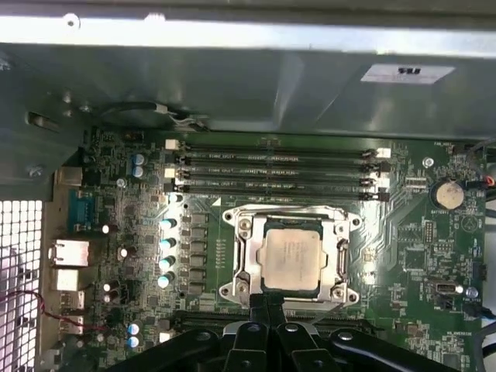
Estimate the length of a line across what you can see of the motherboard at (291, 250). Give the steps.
Actual span ~ 28.2 cm
Edges: (103, 247), (482, 255)
Span in pixels = sqrt((482 - 103)**2 + (255 - 247)**2) = 379 px
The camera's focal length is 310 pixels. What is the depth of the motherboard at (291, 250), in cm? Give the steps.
Distance from the camera = focal length * actual span / span in pixels = 310 * 28.2 / 379 = 23.1 cm
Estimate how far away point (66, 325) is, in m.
0.215
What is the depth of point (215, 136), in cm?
23.0
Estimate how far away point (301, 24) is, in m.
0.081
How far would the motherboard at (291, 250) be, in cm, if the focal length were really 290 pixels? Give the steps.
Distance from the camera = focal length * actual span / span in pixels = 290 * 28.2 / 379 = 21.6 cm
